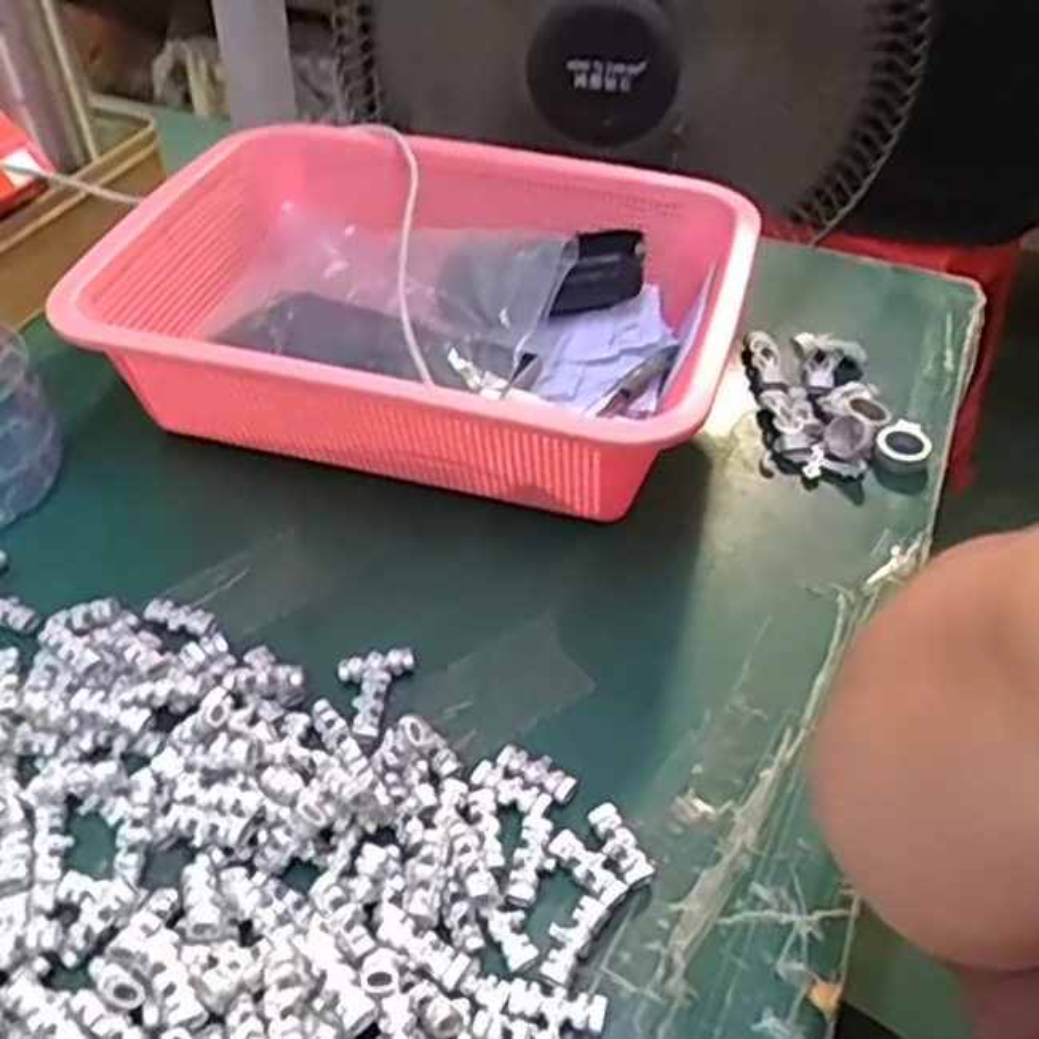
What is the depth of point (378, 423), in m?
0.479
